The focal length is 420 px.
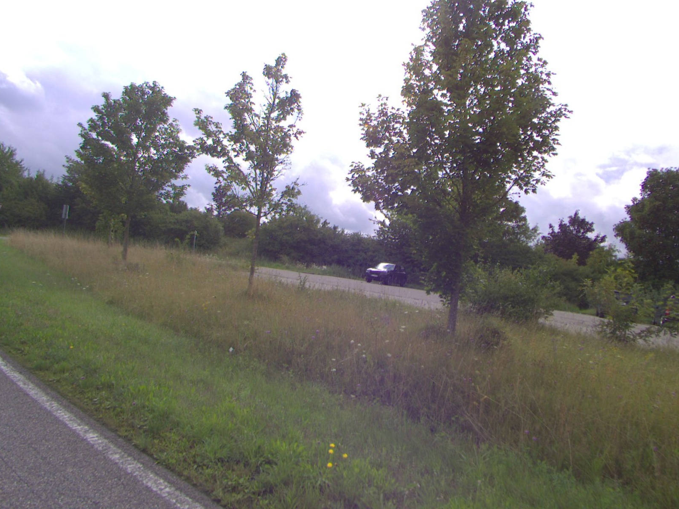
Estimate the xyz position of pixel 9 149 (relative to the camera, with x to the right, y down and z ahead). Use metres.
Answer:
(-36.12, -11.09, 48.82)

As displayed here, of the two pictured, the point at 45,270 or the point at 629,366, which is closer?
the point at 629,366

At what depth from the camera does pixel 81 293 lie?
10903 millimetres

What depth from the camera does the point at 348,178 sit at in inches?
324

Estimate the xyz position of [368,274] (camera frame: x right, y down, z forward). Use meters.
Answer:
(2.15, 1.43, 30.72)

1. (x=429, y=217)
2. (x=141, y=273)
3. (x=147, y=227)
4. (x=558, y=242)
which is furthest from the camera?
(x=147, y=227)

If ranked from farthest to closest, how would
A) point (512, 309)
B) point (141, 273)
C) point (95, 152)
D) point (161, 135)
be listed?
1. point (161, 135)
2. point (95, 152)
3. point (141, 273)
4. point (512, 309)

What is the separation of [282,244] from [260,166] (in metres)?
28.4

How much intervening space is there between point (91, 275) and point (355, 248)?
28.4 metres

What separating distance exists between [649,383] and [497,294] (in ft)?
17.8

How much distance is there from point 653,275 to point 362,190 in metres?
30.5

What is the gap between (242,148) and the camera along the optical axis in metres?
11.1

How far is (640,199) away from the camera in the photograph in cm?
3138

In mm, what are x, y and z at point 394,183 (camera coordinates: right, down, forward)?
(1083, -1322, 8117)

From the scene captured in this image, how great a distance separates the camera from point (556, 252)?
41327 millimetres

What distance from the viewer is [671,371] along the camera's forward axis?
7534mm

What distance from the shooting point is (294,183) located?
12.6m

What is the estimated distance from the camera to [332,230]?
141ft

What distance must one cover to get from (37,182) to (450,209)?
50832 mm

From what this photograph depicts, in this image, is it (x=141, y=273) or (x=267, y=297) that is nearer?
(x=267, y=297)

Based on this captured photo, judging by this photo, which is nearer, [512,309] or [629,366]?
[629,366]

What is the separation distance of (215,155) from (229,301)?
379 cm

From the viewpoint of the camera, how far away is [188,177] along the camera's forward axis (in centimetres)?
1789
